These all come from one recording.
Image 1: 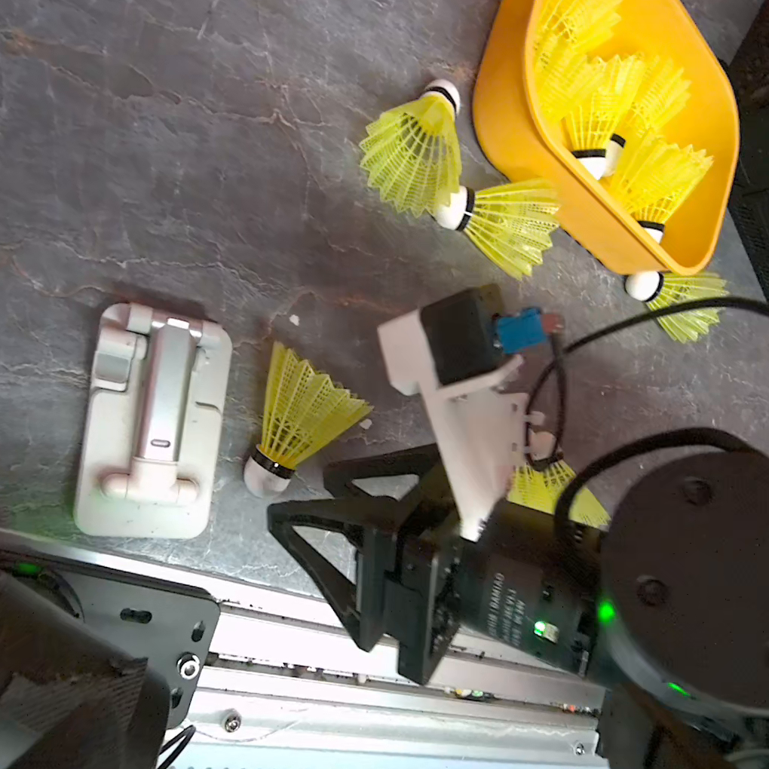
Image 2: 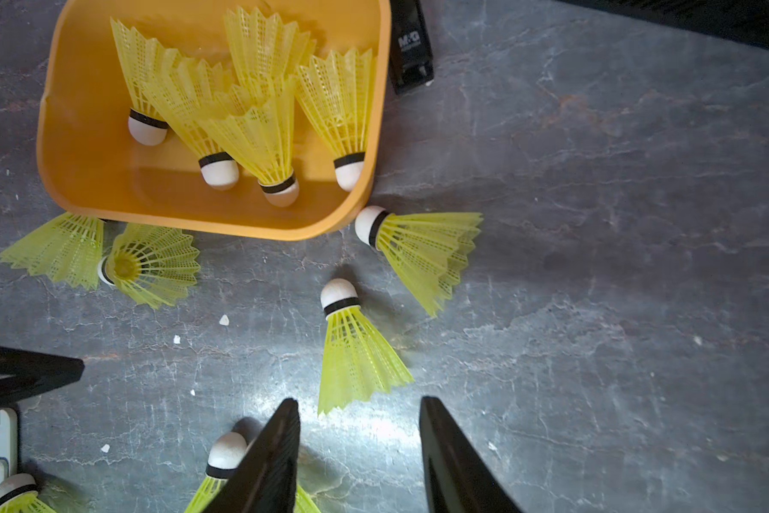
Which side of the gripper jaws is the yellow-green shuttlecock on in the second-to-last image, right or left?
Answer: Right.
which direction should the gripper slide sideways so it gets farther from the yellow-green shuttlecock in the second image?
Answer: Right.
